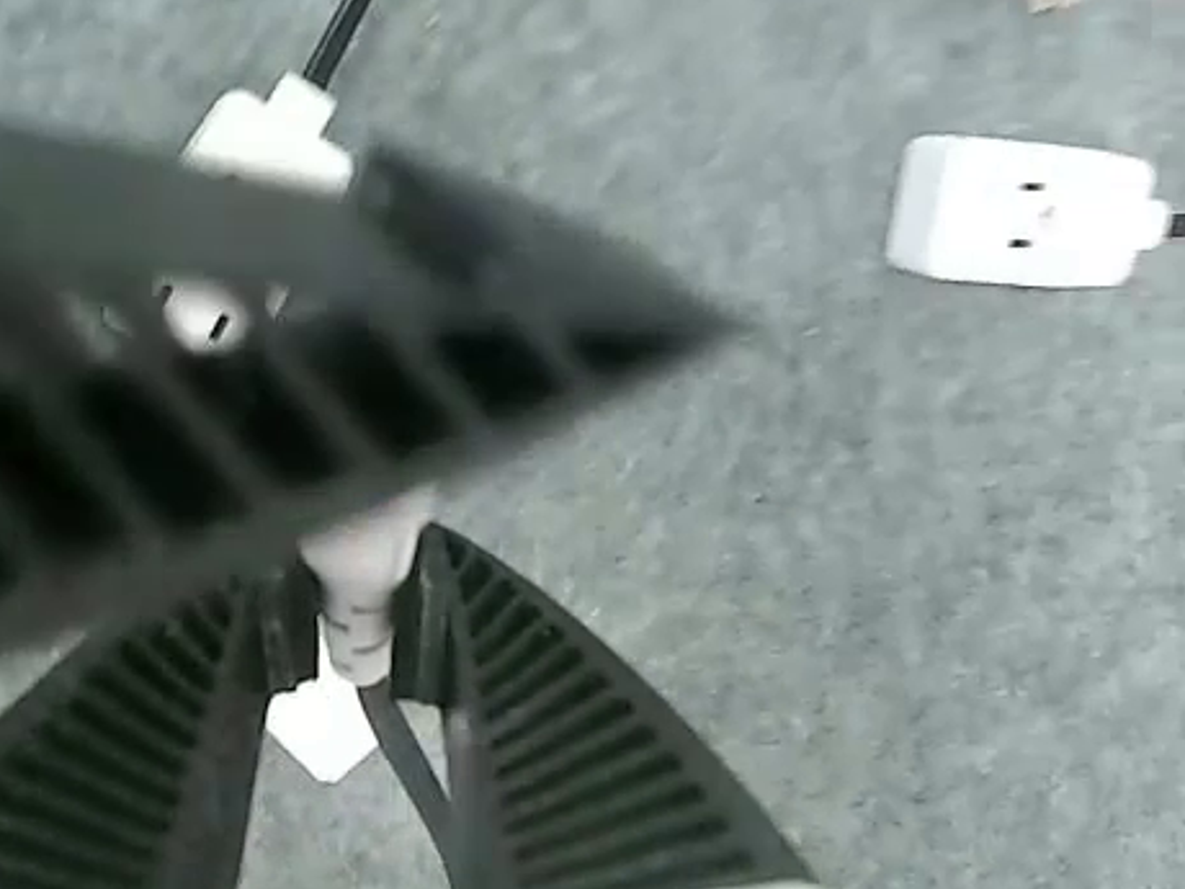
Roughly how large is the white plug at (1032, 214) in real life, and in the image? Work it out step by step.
True span ≈ 6.0 cm
Edge pixels: (896, 202), (1168, 227)
Apparent span = sqrt((1168 - 896)^2 + (227 - 202)^2) = 273 px
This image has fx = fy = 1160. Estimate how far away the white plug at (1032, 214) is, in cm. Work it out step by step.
Depth = focal length * true span / apparent span = 1160 * 6.0 / 273 = 25.5 cm
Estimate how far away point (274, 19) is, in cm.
22.9
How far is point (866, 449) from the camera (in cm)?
27.4
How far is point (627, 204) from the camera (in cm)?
25.0
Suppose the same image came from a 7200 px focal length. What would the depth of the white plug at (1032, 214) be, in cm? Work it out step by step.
Depth = focal length * true span / apparent span = 7200 * 6.0 / 273 = 158.2 cm
